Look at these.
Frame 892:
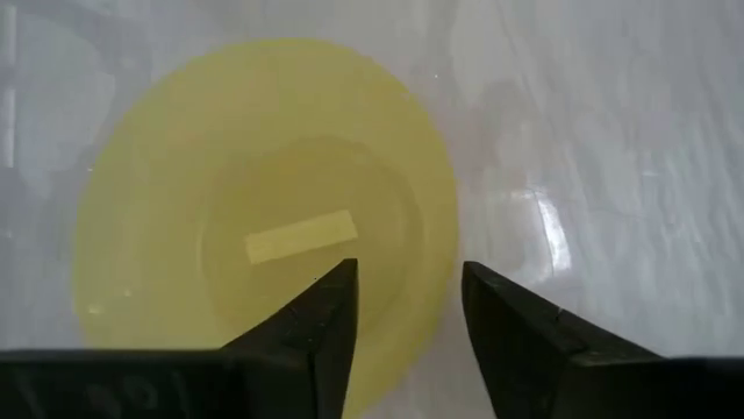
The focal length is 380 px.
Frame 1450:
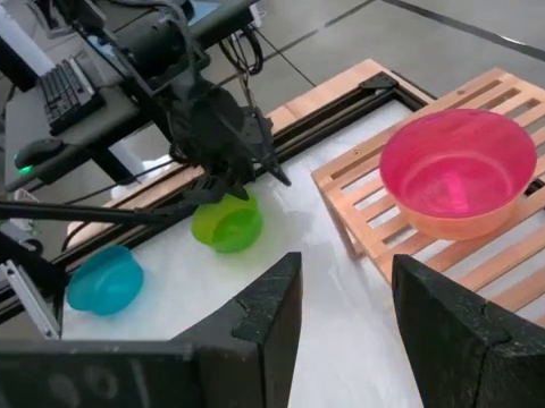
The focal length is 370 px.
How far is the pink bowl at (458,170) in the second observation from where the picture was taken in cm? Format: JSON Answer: {"value_cm": 33}
